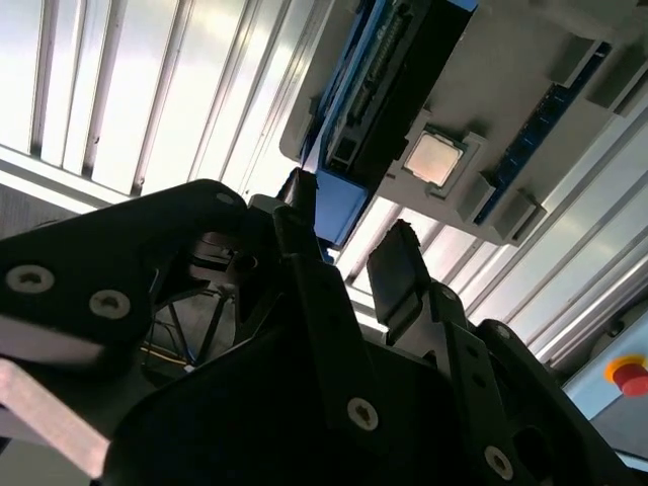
What is the depth value of the point at x=267, y=231? -> 4.3in.
From the viewpoint of this shot, is the point at x=24, y=75 under 20in away? (Y/N) -> Y.
please estimate depth for the point at x=270, y=32 -> 10.5in.
How far does the point at x=399, y=358 lie from the point of view of this shot? -> 3.5in.
Report the depth value at the point at x=643, y=111. -> 11.3in.
distance from camera to the point at x=188, y=468? -> 2.1in.
need distance the point at x=24, y=75 to the point at x=188, y=468 -> 13.3in.
distance camera the point at x=131, y=403 -> 2.4in.
